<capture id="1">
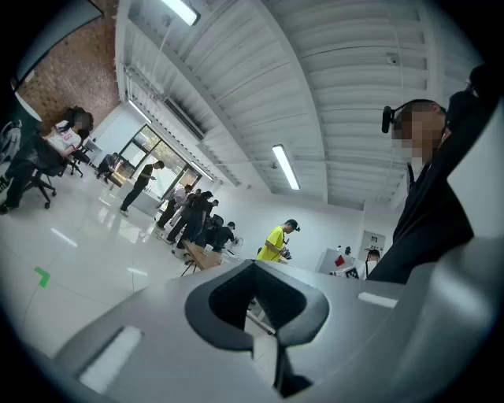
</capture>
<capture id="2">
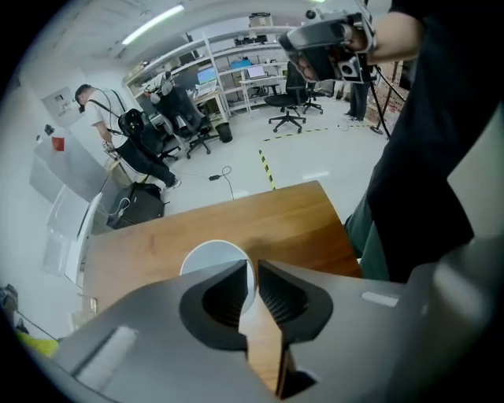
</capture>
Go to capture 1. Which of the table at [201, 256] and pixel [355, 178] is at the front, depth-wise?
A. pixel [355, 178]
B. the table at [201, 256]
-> B
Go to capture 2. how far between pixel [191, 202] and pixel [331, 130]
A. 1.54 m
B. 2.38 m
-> B
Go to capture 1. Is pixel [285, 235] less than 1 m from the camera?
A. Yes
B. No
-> B
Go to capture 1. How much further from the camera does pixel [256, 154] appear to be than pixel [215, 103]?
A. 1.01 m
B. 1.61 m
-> A
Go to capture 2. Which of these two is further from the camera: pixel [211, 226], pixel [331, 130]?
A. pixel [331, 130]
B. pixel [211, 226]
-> A
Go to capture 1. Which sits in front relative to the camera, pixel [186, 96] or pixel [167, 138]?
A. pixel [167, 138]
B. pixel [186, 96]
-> B
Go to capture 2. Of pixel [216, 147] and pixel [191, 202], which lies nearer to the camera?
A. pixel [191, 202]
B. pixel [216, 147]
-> A
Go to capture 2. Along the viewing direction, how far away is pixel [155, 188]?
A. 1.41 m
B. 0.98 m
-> A
